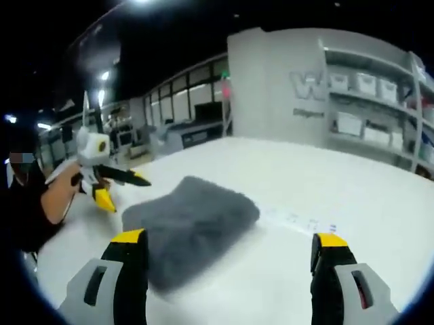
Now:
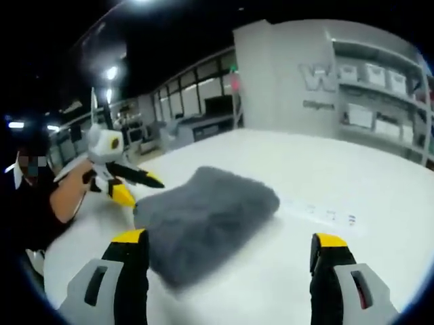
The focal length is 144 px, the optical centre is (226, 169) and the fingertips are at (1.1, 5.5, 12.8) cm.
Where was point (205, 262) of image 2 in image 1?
[189, 267]
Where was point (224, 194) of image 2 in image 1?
[207, 204]
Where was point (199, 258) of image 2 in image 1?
[184, 263]
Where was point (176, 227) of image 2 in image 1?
[162, 234]
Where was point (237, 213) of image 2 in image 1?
[218, 222]
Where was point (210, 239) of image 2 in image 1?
[194, 246]
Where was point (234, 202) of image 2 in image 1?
[217, 211]
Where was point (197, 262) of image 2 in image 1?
[182, 267]
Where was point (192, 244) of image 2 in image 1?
[177, 249]
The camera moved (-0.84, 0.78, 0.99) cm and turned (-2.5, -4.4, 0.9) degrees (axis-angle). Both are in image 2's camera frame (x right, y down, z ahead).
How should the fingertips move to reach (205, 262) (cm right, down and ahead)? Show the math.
In image 1: (189, 267)
Lens distortion: too large to triangulate
Depth by eye ~ 14.4 cm
Right of the camera ~ -2.5 cm
Down from the camera ~ 11.1 cm
Offset = (right, down, depth) - fingertips = (-2.5, 11.1, 14.4) - (1.1, 5.5, 12.8) = (-3.6, 5.6, 1.6) cm
Is that point where the fingertips would close? no
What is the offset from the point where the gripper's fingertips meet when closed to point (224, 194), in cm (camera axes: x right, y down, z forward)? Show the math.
In image 1: (207, 204)
Lens distortion: small
With the camera's turn undone = (207, 204) rotated by (2.5, 4.4, -0.9) degrees = (219, 197)
Disparity in x = 219 - 224 = -5 px, too small to triangulate
Depth by eye ~ 19.9 cm
Right of the camera = (x - centre x) * depth / focal length = (224 - 226) * 19.9 / 144 = -0.3 cm
Down from the camera = (y - centre y) * depth / focal length = (194 - 169) * 19.9 / 144 = 3.5 cm
Offset = (right, down, depth) - fingertips = (-0.3, 3.5, 19.9) - (1.1, 5.5, 12.8) = (-1.4, -2.0, 7.1) cm
Is that point where the fingertips would close? no
